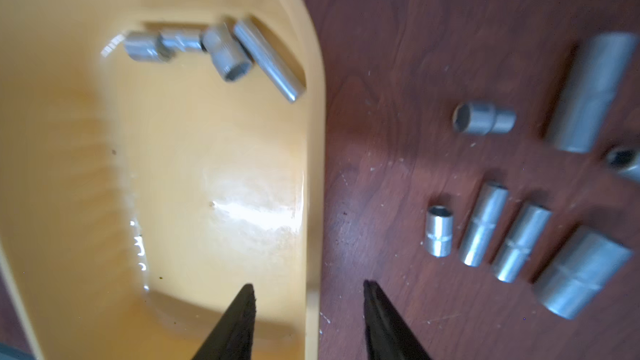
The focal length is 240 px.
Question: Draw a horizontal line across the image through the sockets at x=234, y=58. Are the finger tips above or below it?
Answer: The finger tips appear below the sockets at x=234, y=58 in the image.

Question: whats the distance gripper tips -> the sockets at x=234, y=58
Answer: Right now, the sockets at x=234, y=58 are 11.3 centimeters from the gripper tips.

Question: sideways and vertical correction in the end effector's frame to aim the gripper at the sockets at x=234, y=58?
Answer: The in-plane displacement from the gripper axis to the sockets at x=234, y=58 amounts to 4.3 centimeters to the left and 7.6 centimeters up.

